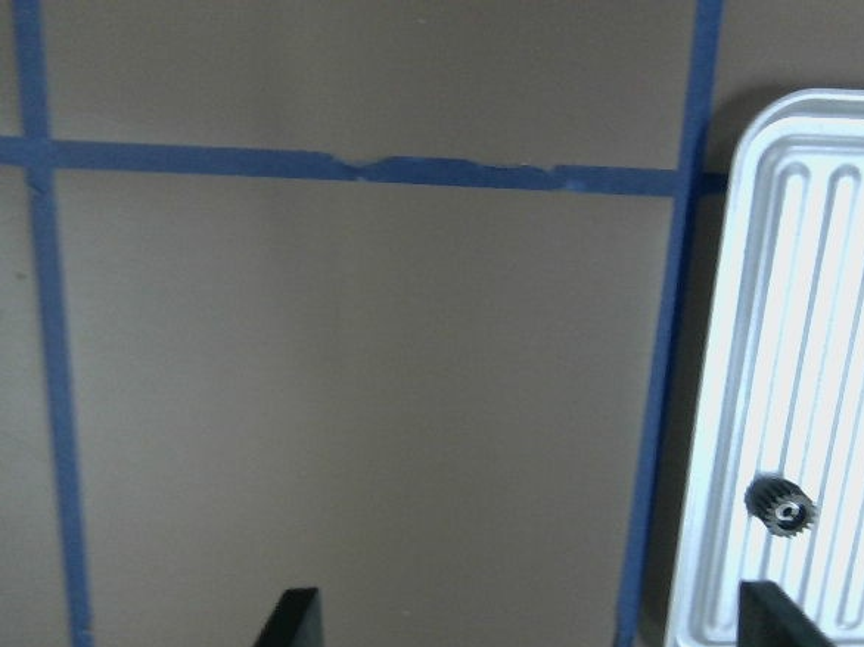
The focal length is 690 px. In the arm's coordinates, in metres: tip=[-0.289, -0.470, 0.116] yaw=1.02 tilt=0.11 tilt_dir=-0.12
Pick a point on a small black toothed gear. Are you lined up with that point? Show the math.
Small black toothed gear: at (774, 500)
Going straight down, the gripper lands at: (489, 426)
Gap right in the picture ≈ 0.122 m
Gap up in the picture ≈ -0.036 m
Picture right, in the arm's axes = (cos(yaw), sin(yaw)) = (cos(1.02), sin(1.02)) = (0.523, 0.852)
Picture up, in the arm's axes = (-sin(yaw), cos(yaw)) = (-0.852, 0.523)
Move = gap right · picture right + gap up · picture up = 0.122 · (0.523, 0.852) + (-0.036) · (-0.852, 0.523) = (0.094, 0.085) m
Target = tip + move = (-0.289, -0.470) + (0.094, 0.085) = (-0.195, -0.385) m
Length of the move = √(0.094² + 0.085²) = 0.127 m
Lined up (within 0.02 m)? 0.127 ≥ 0.02, so no
